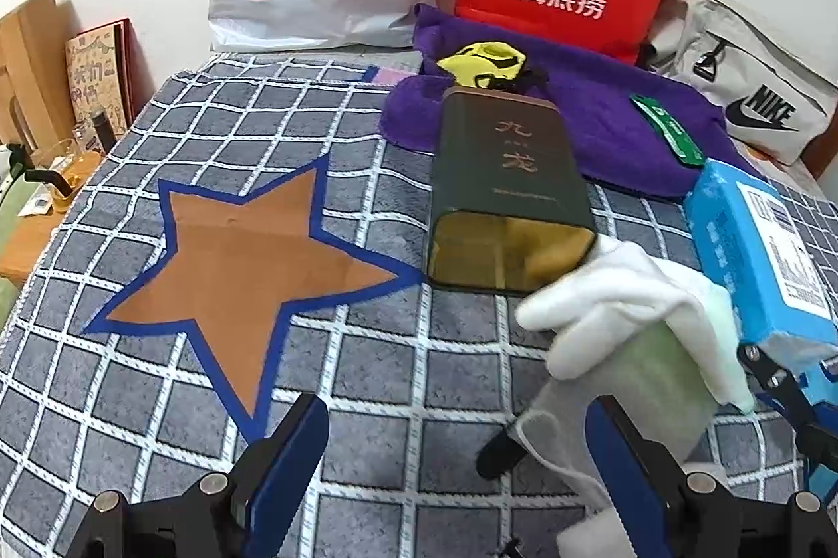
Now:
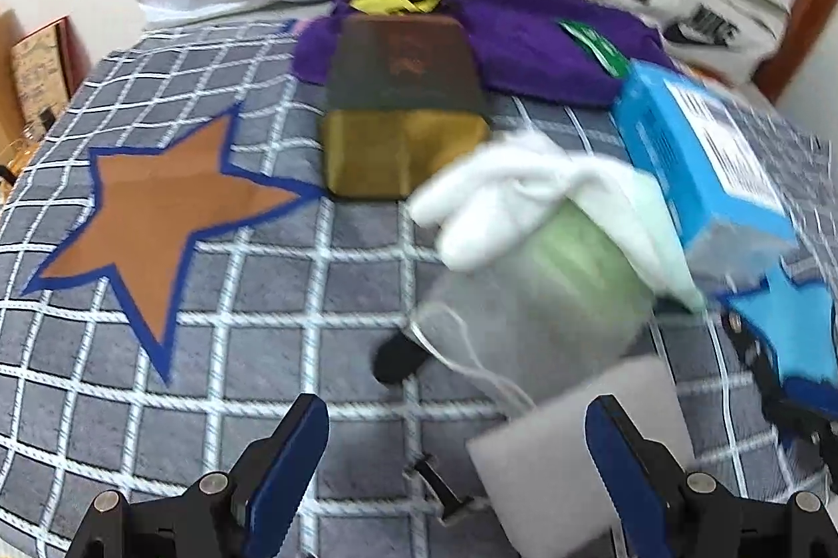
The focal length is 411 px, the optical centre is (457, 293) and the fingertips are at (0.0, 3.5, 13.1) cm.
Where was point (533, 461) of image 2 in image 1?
[607, 546]
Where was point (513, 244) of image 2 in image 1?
[609, 357]
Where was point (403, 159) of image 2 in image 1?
[498, 250]
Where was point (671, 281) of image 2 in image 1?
[732, 391]
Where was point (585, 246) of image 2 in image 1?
[669, 362]
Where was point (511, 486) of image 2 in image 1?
out of view
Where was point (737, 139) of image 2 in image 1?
[795, 242]
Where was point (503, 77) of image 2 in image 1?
[590, 165]
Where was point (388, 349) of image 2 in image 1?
[490, 446]
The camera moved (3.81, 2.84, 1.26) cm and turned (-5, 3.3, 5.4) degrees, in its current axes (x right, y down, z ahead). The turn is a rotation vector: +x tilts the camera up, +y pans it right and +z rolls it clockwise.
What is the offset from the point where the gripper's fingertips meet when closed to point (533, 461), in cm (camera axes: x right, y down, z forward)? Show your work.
Match in image 1: (607, 546)
Lens distortion: too large to triangulate
Depth by eye ≈ 13.0 cm
Right of the camera ≈ 2.6 cm
Down from the camera ≈ 5.7 cm
From the fingertips = (right, down, depth) − fingertips = (2.6, 5.7, 13.0) − (0.0, 3.5, 13.1) = (2.6, 2.2, -0.1) cm
Between the fingers? no
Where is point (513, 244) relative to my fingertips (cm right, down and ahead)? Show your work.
Match in image 1: (609, 357)
Lens distortion: too large to triangulate
Depth by eye ≈ 17.1 cm
Right of the camera = (x − centre x) × depth ÷ focal length = (513 − 457) × 17.1 ÷ 411 = 2.3 cm
Down from the camera = (y − centre y) × depth ÷ focal length = (244 − 293) × 17.1 ÷ 411 = -2.0 cm
From the fingertips = (right, down, depth) − fingertips = (2.3, -2.0, 17.1) − (0.0, 3.5, 13.1) = (2.3, -5.5, 4.0) cm
Between the fingers? no
